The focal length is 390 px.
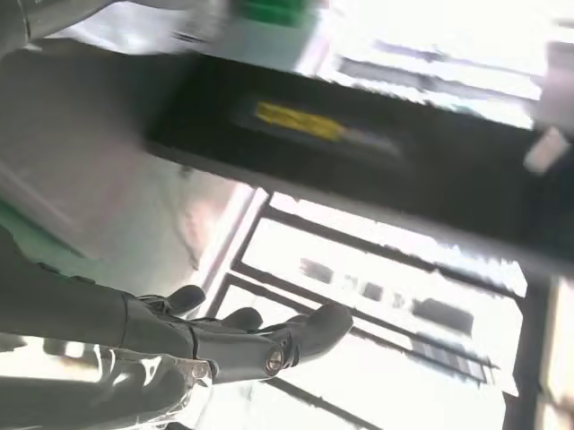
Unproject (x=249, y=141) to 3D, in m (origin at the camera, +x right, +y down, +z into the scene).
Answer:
(-0.044, -0.086, 0.449)

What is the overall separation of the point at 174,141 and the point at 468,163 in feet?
1.071

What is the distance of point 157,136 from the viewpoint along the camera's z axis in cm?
46.8

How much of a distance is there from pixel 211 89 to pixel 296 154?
15.4cm

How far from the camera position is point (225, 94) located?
0.484 metres

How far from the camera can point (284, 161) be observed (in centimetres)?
43.1

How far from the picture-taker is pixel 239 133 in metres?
0.456

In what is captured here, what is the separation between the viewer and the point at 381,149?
0.426m

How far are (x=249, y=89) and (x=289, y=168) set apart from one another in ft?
0.429

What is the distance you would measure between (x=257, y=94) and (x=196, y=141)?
0.097 metres

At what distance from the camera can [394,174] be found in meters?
0.411

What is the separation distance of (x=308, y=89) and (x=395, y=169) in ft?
0.487

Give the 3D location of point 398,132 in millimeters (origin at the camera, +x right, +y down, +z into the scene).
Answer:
(119, -90, 432)

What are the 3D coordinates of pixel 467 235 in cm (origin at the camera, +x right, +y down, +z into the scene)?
(16.8, 1.9, 37.9)

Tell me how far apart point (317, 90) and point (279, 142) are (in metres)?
0.086

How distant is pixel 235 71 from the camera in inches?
19.67

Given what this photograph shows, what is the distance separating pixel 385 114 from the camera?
0.443 meters

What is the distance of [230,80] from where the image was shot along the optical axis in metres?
0.494
